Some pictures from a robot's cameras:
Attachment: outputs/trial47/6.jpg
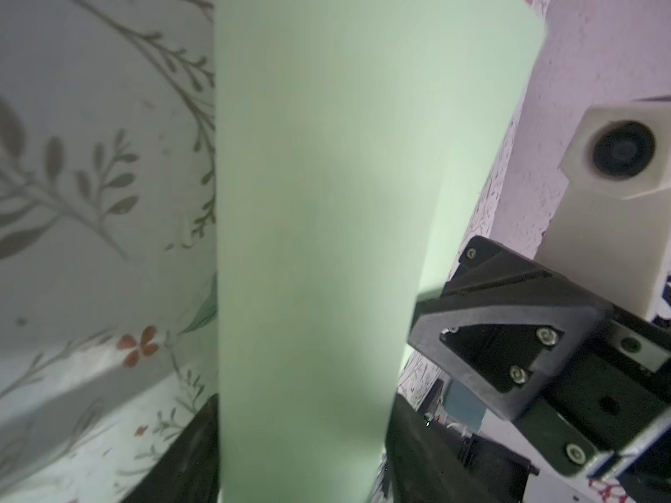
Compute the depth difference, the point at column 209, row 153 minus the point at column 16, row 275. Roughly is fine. 3 centimeters.
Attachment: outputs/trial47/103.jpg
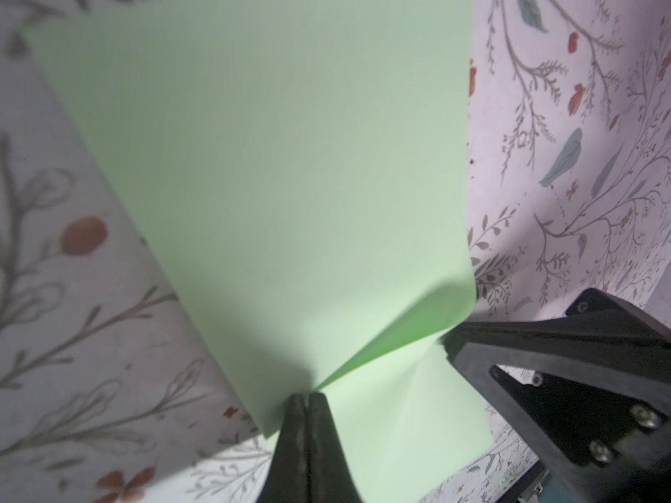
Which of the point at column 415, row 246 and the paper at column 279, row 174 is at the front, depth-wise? The paper at column 279, row 174.
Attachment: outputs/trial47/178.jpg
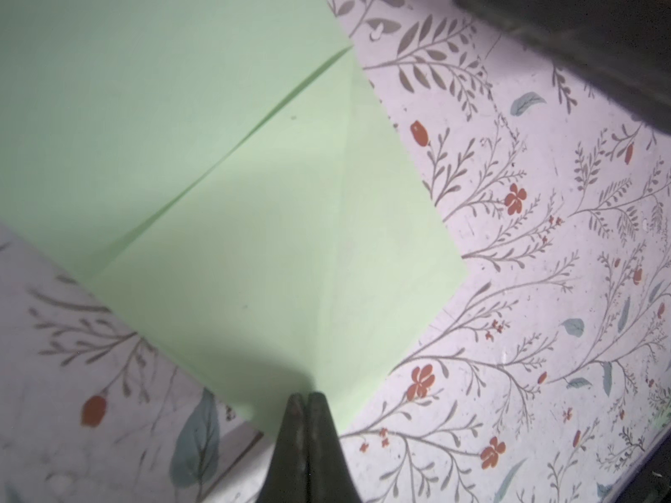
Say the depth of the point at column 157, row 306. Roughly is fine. 7 centimeters.
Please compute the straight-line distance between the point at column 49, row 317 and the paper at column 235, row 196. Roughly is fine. 5 centimeters.
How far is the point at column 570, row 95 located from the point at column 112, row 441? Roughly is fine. 22 centimeters.
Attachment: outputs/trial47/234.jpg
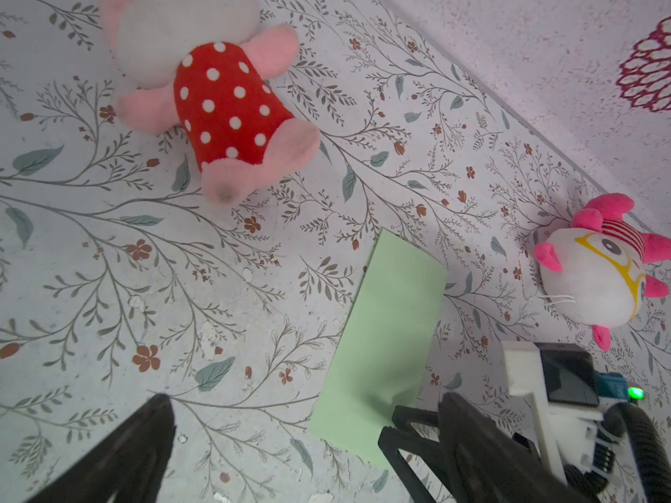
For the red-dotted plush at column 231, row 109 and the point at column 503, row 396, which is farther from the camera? The point at column 503, row 396.
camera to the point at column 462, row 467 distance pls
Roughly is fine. 9 centimeters.
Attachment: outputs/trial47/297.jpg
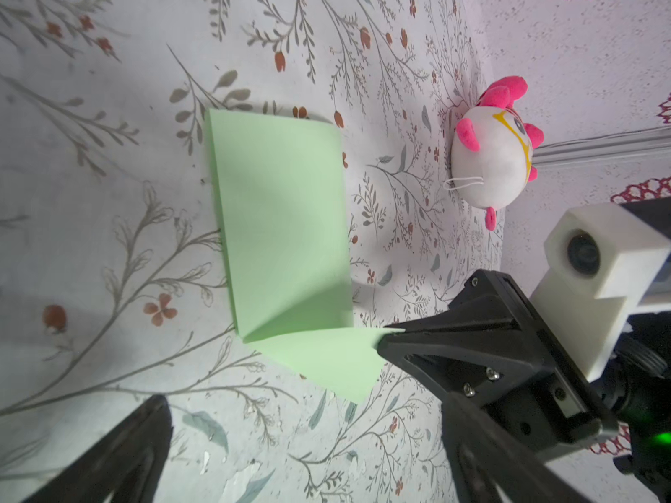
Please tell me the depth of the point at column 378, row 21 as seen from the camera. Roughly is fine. 24 centimeters.
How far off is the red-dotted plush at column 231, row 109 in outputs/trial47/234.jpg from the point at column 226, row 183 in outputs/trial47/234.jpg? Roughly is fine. 5 centimeters.
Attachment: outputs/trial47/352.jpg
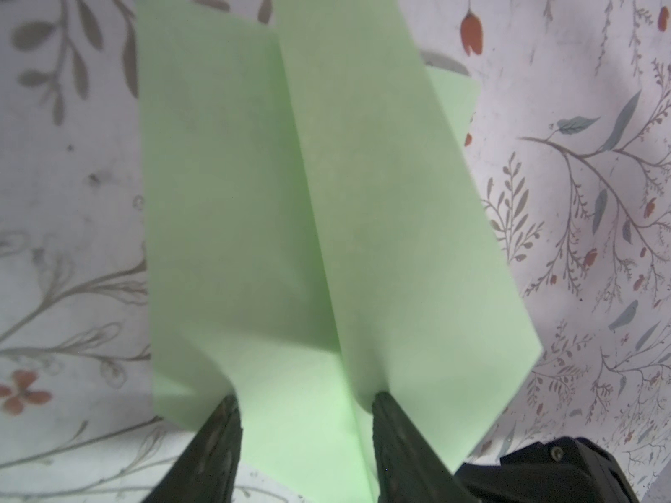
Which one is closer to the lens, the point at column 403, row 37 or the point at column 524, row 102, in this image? The point at column 403, row 37.
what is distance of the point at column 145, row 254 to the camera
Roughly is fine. 7 centimeters.
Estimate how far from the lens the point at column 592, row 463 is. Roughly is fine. 13 centimeters.
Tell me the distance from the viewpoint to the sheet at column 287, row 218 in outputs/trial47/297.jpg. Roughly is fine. 16 centimeters.
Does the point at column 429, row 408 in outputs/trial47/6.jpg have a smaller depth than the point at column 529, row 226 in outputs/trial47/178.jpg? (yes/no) No.
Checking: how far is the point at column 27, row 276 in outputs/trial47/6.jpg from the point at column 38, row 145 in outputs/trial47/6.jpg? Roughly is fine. 3 centimeters.
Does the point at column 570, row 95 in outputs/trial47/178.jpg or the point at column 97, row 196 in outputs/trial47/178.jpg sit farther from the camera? The point at column 570, row 95 in outputs/trial47/178.jpg.
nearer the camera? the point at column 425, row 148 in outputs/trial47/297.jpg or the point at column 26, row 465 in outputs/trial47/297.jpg The point at column 26, row 465 in outputs/trial47/297.jpg.
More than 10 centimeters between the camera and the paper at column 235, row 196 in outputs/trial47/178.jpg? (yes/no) No.
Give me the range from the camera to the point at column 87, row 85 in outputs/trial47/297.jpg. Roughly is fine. 9 centimeters.
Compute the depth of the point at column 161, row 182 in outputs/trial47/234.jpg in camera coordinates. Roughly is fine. 22 centimeters.
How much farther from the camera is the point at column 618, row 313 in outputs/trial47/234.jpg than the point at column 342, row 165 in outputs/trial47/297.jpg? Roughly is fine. 16 centimeters.
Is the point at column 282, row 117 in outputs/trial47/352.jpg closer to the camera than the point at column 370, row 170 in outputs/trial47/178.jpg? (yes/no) Yes.
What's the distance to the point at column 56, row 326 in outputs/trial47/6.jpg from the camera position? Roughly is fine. 7 centimeters.
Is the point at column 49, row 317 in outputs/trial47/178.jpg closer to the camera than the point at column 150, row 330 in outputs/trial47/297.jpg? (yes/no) Yes.
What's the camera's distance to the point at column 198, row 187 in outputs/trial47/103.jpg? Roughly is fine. 6 centimeters.
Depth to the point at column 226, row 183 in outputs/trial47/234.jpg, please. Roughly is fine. 19 centimeters.
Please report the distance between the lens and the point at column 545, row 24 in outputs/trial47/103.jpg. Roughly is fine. 10 centimeters.
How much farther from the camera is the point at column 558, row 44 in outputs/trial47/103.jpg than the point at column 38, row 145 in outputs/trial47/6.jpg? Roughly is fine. 5 centimeters.
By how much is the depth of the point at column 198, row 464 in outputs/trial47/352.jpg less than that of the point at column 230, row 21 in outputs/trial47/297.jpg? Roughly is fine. 7 centimeters.
